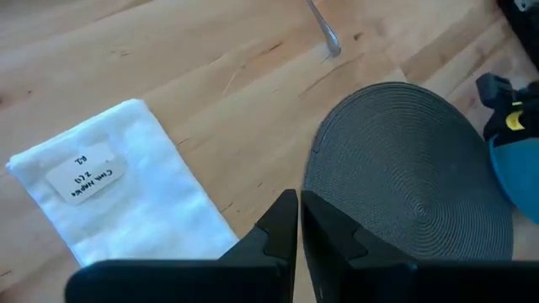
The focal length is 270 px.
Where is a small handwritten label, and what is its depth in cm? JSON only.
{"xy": [90, 171], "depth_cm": 25.3}
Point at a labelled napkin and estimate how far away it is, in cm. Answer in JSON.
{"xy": [107, 179], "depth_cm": 25.8}
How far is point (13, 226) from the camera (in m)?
0.23
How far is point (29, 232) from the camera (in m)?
0.23
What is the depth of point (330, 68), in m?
0.37
